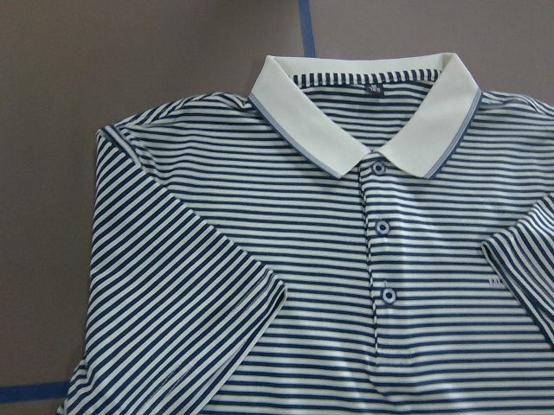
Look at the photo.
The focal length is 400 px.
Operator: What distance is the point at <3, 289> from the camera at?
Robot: 27.1 cm
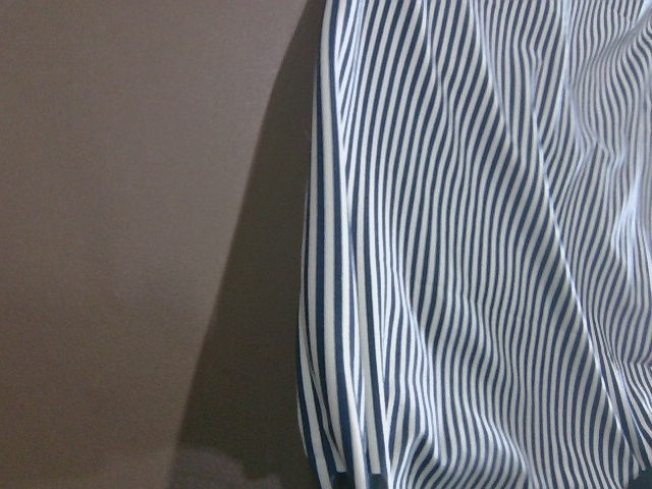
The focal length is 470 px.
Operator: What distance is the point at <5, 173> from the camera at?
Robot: 15.0 cm
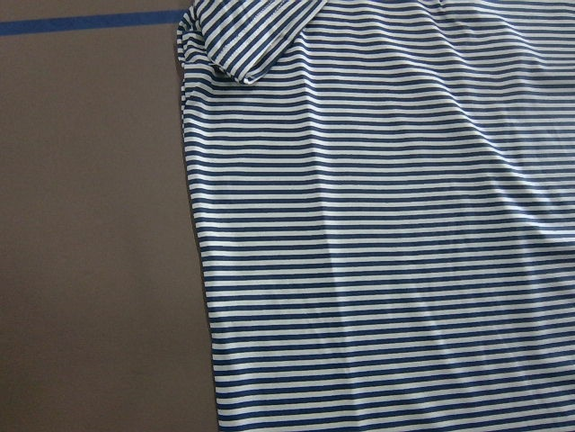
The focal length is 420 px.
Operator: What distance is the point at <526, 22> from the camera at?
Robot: 33.3 cm
